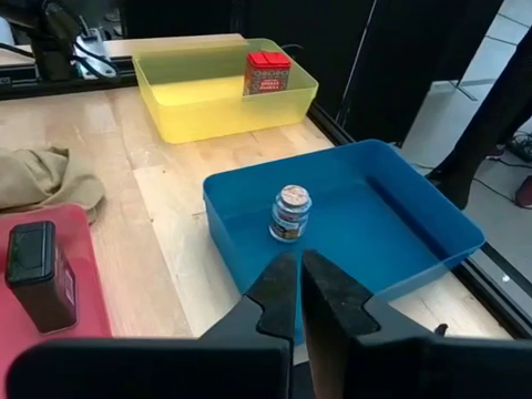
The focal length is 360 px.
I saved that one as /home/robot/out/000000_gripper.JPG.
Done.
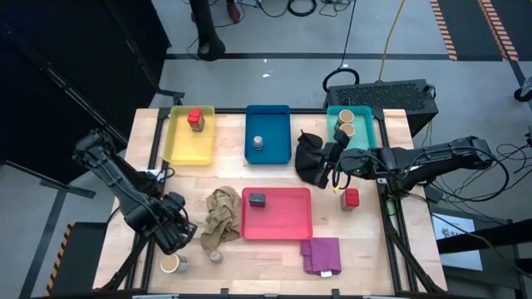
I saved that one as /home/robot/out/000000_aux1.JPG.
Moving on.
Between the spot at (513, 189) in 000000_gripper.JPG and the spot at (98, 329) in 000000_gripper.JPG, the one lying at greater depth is the spot at (513, 189) in 000000_gripper.JPG.
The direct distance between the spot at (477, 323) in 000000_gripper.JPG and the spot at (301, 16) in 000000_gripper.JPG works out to 120.3 cm.
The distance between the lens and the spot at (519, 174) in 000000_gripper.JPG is 204.2 cm.
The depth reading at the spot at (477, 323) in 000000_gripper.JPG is 37.5 cm.
